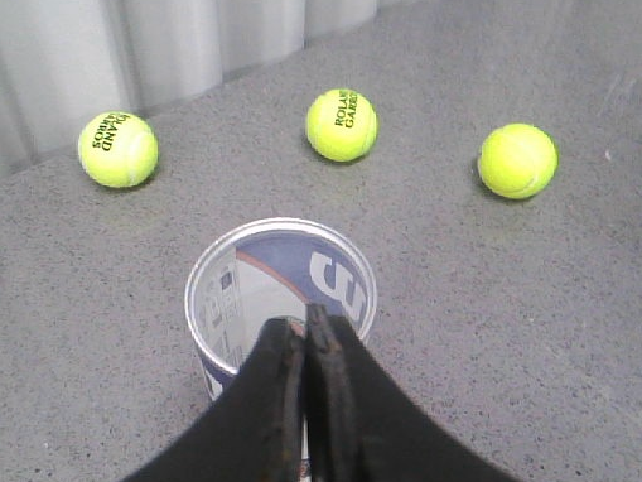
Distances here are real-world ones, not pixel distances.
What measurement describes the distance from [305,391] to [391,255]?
1.385ft

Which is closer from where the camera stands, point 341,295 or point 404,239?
point 341,295

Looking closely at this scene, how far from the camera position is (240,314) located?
293 mm

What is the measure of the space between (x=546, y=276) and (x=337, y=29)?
394 mm

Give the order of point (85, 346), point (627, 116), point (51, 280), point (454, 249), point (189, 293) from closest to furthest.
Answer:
point (189, 293) → point (85, 346) → point (51, 280) → point (454, 249) → point (627, 116)

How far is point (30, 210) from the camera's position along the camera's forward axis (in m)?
0.53

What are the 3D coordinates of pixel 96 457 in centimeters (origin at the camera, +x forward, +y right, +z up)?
(40.0, -14.3, -13.8)

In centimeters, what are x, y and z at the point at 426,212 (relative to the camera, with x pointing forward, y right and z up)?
(55.7, 9.4, 2.5)

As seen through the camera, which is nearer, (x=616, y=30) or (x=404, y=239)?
(x=404, y=239)

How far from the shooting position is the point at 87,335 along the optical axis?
45.6 centimetres

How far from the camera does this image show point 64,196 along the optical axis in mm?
545

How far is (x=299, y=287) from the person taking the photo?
0.980ft

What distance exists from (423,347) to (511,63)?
0.41 metres

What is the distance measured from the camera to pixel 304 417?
0.351ft

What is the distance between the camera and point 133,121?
0.52 metres

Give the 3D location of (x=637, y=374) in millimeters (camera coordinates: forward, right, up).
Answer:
(466, 229, -96)

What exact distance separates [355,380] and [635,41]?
821mm

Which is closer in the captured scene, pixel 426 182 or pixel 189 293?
pixel 189 293

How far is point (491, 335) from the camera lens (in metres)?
0.48

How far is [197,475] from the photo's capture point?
64 mm

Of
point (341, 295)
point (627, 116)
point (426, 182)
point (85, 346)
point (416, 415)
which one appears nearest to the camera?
point (416, 415)

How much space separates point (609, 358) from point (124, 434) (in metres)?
0.35

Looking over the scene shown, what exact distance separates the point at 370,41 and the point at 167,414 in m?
0.50
